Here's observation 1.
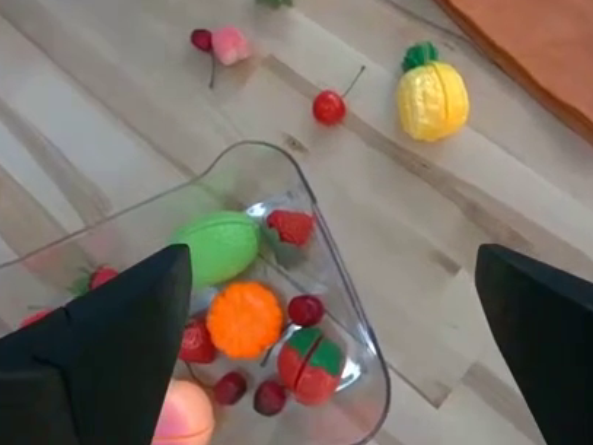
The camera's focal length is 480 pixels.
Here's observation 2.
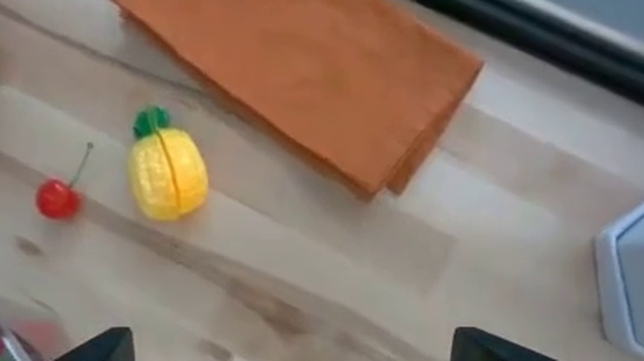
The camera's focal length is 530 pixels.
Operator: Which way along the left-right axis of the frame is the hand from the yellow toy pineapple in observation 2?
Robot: Right
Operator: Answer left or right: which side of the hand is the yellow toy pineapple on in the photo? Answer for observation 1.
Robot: Right
